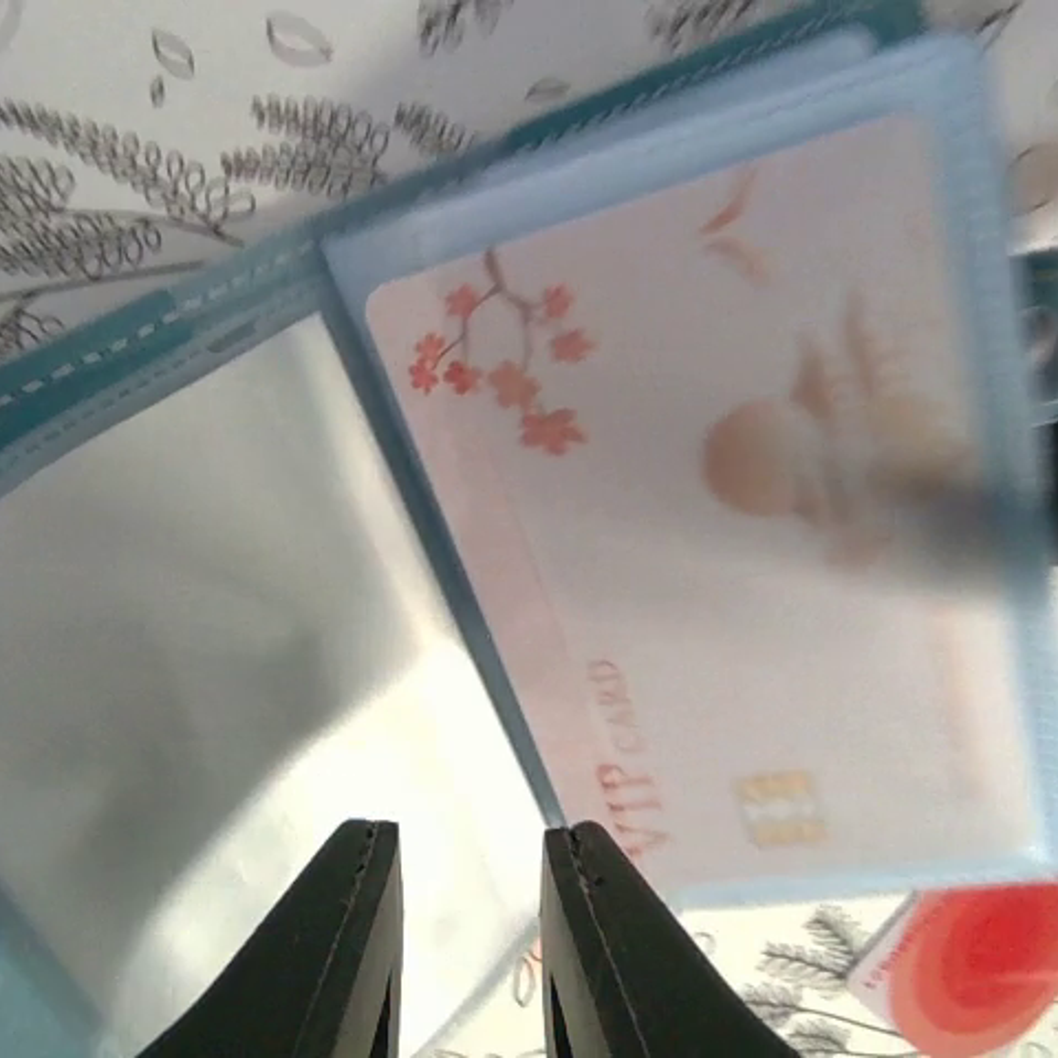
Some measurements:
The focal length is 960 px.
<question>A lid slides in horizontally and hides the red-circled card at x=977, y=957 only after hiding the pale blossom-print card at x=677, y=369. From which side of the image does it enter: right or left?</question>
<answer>Left.</answer>
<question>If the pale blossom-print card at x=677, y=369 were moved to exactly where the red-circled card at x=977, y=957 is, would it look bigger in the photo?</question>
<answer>No.</answer>
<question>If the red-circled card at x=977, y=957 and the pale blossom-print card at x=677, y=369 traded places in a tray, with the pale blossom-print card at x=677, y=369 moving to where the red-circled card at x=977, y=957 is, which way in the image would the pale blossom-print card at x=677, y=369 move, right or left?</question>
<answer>Right.</answer>
